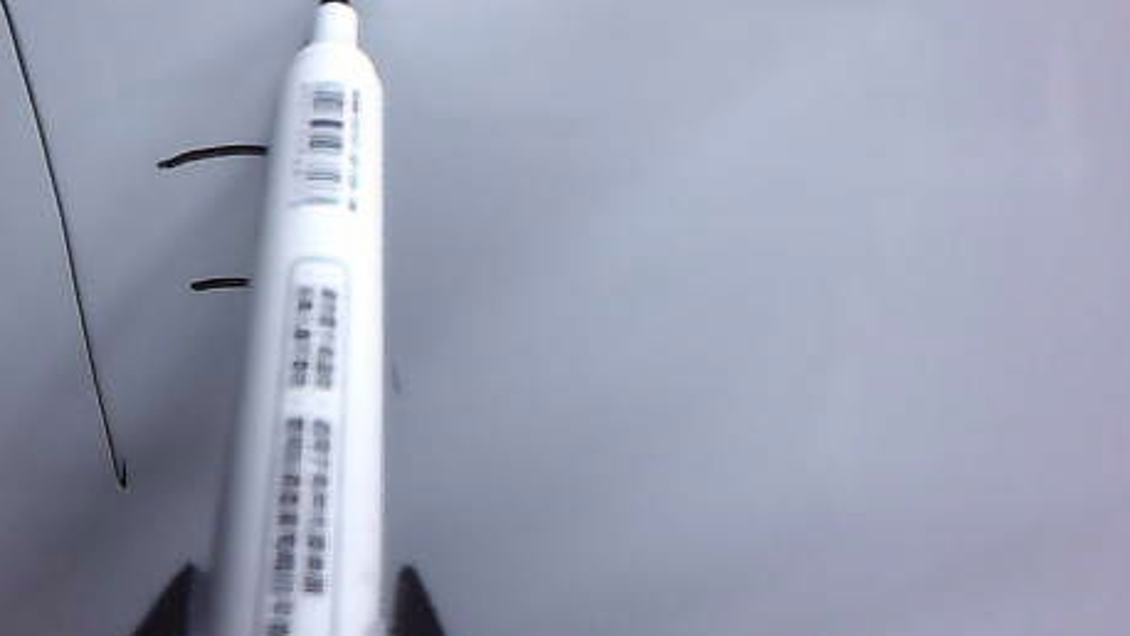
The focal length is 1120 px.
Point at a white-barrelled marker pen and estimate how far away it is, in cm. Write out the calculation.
Position in the image: (312, 356)
Endpoints: (246, 373), (384, 388)
Apparent span = √((384 − 246)² + (388 − 373)²) = 139 px
True span ≈ 1.3 cm
Depth = focal length × true span ÷ apparent span = 1120 × 1.3 ÷ 139 = 10.5 cm
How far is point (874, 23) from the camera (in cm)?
14.8
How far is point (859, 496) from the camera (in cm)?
18.4
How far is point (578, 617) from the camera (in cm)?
22.5
